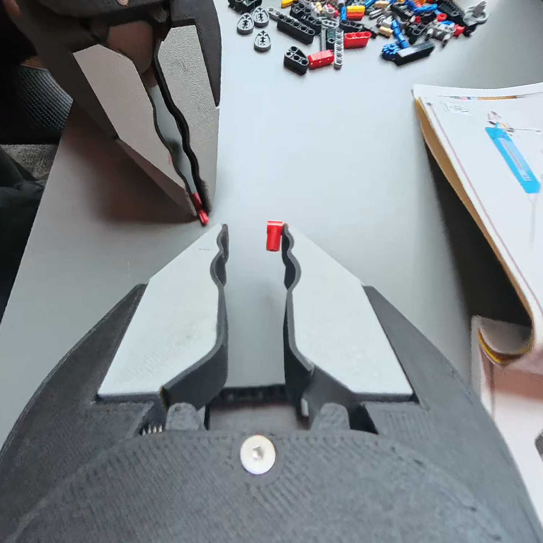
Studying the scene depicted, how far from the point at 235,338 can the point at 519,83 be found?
32.4 cm

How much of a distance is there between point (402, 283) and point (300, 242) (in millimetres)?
106

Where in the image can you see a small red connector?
(273, 235)

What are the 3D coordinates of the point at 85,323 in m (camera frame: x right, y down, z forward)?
(-0.111, 0.030, 0.170)

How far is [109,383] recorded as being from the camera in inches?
2.54

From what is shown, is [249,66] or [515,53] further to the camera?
[515,53]

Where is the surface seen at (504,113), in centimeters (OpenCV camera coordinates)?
(18.8, -12.9, 23.9)

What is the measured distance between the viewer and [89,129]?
211 mm

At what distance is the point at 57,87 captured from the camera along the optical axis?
0.262 meters

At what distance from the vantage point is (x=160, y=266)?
18.4 centimetres

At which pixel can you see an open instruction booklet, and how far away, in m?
(509, 189), 0.192 m

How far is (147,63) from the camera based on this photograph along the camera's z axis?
0.169 meters

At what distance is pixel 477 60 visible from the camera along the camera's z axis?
26.3 centimetres

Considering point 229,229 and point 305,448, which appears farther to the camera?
point 229,229

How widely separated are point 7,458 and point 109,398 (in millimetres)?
18

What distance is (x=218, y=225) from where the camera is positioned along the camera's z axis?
5.06 inches

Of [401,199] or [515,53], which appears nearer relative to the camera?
[401,199]

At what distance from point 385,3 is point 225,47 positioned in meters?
0.158

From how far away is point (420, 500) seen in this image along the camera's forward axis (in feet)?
0.158
